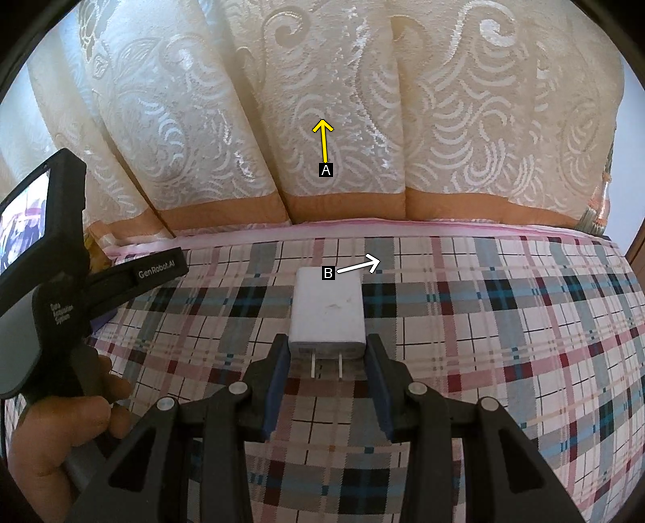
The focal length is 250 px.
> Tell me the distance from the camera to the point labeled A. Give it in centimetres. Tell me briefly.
Roughly 13 cm from the viewpoint.
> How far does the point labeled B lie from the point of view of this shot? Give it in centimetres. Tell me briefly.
The camera is 17 cm from the point labeled B.
